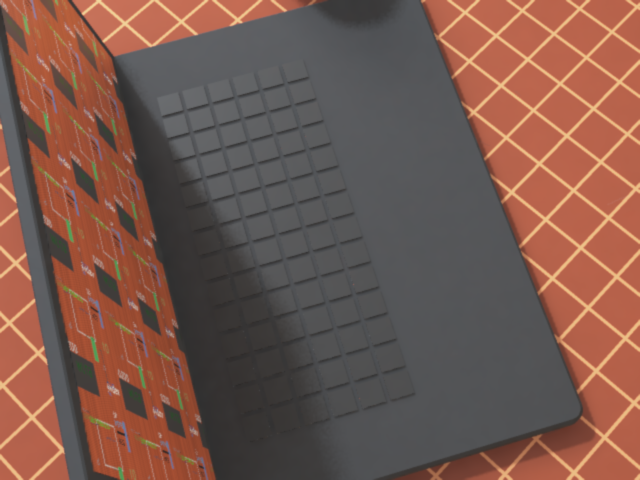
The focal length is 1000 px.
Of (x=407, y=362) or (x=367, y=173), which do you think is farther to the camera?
(x=367, y=173)

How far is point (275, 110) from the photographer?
0.729 m

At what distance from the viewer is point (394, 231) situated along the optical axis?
690mm

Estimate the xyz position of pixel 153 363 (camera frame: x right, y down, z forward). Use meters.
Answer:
(-0.095, 0.071, 0.573)

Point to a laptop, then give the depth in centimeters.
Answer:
(269, 250), 68.6 centimeters

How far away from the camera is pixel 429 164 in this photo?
70.8cm

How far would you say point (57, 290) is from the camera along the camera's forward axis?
46.1 cm

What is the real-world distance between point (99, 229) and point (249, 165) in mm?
176

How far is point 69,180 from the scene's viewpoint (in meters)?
0.536

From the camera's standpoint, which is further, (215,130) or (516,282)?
(215,130)

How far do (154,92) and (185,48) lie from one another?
0.141 ft

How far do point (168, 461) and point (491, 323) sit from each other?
9.43 inches

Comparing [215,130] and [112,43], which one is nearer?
[215,130]

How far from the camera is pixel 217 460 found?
634mm

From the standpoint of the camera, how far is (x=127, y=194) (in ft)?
2.126

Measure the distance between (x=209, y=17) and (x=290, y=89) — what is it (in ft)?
0.322

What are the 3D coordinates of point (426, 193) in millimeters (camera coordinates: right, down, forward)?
(74, -32, 700)

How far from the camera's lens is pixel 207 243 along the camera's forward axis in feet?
2.262
